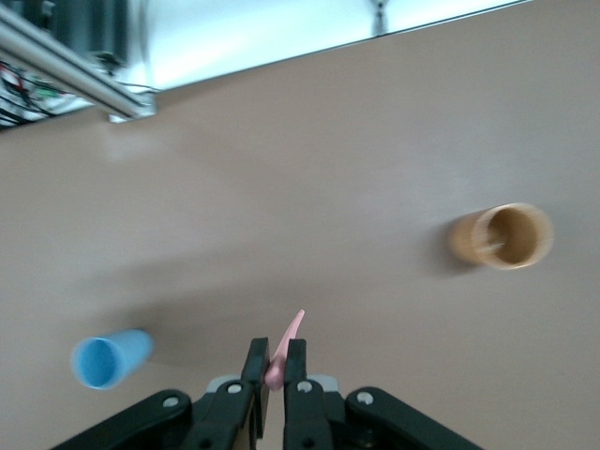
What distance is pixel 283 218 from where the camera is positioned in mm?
622

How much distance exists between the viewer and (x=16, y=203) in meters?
0.698

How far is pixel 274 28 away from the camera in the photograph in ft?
2.066

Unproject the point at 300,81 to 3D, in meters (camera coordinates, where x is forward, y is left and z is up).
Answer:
(0.623, 0.003, 0.250)

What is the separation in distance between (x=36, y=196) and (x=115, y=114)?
0.805 feet

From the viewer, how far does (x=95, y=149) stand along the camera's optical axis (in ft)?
2.215

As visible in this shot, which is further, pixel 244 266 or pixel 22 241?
pixel 22 241

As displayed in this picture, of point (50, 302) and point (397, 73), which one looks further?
point (50, 302)

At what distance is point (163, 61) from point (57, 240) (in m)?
0.392

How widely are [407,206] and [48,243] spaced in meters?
0.667

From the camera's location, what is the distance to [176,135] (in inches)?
25.70

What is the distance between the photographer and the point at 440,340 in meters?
0.580

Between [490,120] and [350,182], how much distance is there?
0.796 feet

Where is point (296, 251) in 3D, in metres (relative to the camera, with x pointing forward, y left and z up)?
(0.618, 0.010, -0.043)

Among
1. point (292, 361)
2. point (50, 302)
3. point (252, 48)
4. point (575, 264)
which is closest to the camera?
point (292, 361)

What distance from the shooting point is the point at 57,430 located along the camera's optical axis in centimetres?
67.8

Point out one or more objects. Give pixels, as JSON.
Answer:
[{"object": "chopstick", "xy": [283, 348]}]

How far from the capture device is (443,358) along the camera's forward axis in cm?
57.8
